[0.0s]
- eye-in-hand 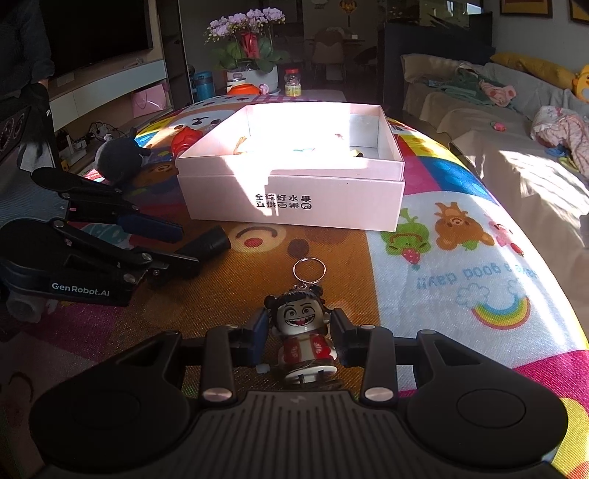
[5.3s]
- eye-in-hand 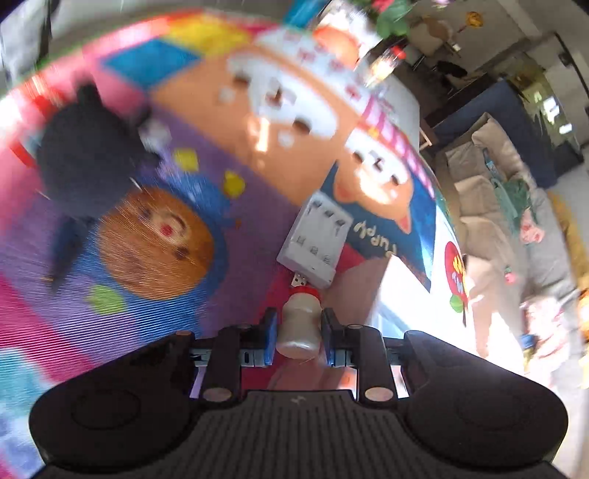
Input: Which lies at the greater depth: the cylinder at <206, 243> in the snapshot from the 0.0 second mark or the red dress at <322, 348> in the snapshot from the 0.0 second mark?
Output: The cylinder lies farther out.
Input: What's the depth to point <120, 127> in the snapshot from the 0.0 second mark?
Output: The depth is 182.5 centimeters.
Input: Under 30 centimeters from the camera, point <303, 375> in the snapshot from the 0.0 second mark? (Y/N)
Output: Y
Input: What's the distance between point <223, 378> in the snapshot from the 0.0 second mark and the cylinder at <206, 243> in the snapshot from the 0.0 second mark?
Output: 16.0 centimeters
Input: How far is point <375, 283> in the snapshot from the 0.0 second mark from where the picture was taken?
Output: 19.5 centimeters from the camera.
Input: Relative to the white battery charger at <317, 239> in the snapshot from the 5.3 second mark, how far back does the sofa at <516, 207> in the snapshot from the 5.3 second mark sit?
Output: Roughly 87.5 centimeters.
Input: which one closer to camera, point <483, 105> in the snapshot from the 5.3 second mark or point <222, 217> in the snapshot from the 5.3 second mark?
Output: Point <222, 217> in the snapshot from the 5.3 second mark is in front.
